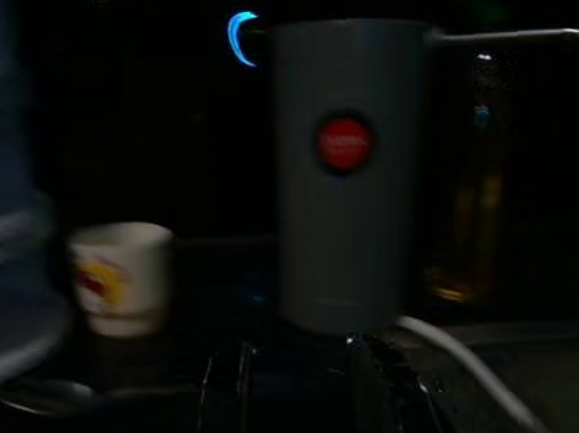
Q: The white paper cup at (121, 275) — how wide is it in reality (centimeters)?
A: 8.1
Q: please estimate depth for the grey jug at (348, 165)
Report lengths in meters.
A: 0.416
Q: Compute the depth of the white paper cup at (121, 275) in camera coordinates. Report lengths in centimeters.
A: 44.8
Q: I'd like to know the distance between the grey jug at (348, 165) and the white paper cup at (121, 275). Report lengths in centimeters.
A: 20.1
